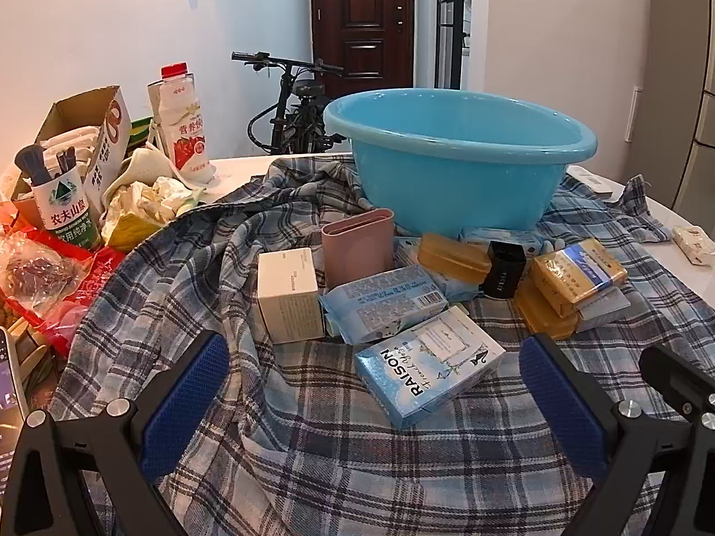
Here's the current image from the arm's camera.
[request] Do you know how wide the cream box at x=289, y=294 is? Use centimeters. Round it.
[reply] 4 cm
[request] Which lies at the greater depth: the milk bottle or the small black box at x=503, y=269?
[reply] the milk bottle
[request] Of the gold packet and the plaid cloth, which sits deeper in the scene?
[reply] the gold packet
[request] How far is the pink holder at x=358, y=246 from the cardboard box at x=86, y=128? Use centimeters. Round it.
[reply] 43 cm
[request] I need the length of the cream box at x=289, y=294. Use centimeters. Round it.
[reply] 7 cm
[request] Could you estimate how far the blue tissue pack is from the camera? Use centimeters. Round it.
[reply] 23 cm
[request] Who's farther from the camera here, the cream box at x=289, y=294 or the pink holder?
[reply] the pink holder
